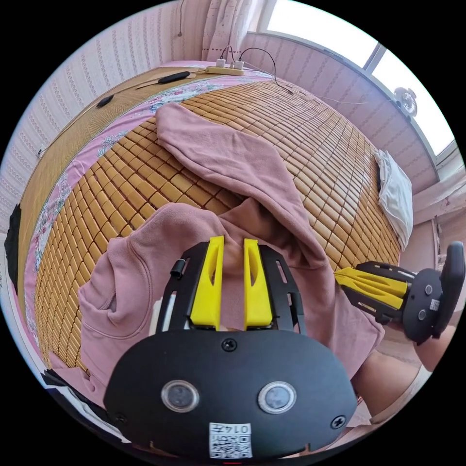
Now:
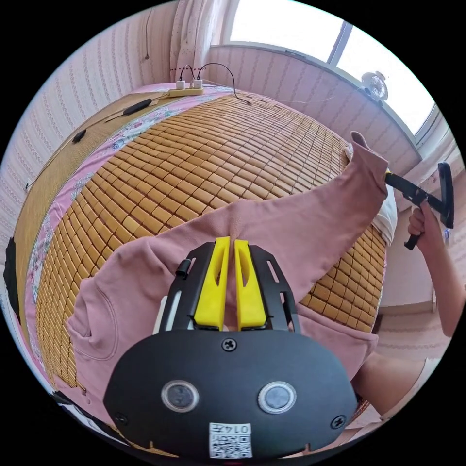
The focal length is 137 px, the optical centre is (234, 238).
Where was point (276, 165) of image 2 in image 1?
[322, 155]
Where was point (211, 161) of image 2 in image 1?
[266, 138]
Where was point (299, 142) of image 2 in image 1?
[338, 139]
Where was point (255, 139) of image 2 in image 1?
[303, 127]
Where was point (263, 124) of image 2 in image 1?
[307, 115]
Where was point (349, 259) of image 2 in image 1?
[375, 252]
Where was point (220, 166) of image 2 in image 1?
[275, 144]
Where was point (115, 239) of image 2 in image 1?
[159, 196]
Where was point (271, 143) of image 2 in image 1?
[316, 134]
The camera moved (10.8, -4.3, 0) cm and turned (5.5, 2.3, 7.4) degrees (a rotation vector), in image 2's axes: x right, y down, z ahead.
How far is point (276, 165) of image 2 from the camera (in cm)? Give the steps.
In image 1: (322, 155)
Lens distortion: too large to triangulate
Estimated depth ≈ 37.6 cm
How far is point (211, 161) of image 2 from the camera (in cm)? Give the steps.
In image 1: (266, 138)
Lens distortion: too large to triangulate
Estimated depth ≈ 35.2 cm
